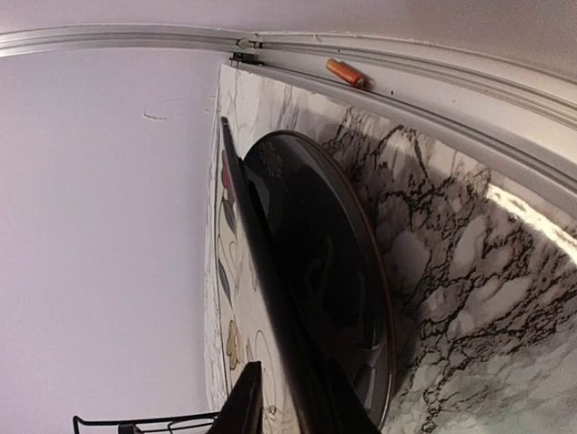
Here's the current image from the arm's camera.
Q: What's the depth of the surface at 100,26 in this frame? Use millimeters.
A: about 284 mm
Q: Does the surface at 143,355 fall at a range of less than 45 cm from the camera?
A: no
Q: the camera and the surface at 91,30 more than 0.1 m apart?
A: yes
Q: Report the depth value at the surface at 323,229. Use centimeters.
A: about 15.8 cm
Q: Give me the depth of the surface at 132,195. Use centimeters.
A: about 44.1 cm
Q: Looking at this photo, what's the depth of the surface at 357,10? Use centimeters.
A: about 15.1 cm
